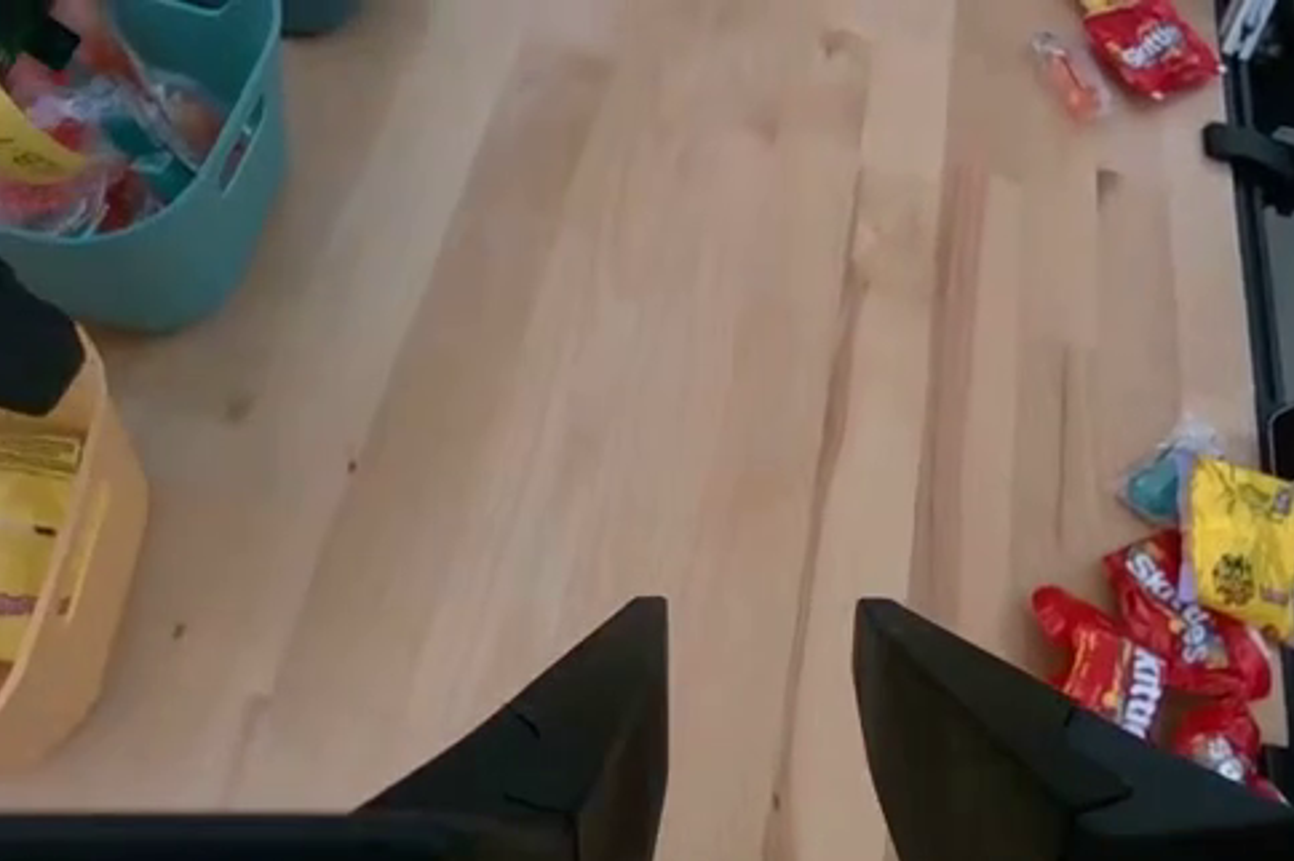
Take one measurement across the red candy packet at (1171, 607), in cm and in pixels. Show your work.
Real span ≈ 7.9 cm
Endpoints: (1126, 547), (1241, 698)
Span in the image = sqrt((1241 - 1126)^2 + (698 - 547)^2) = 190 px
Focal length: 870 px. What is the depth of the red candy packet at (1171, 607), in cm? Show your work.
Depth = focal length * real span / span in the image = 870 * 7.9 / 190 = 36.2 cm
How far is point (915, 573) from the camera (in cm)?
37.7
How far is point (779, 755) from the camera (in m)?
0.334
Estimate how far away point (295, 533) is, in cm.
32.9
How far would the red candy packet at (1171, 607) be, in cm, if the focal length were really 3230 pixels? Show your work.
Depth = focal length * real span / span in the image = 3230 * 7.9 / 190 = 134.3 cm
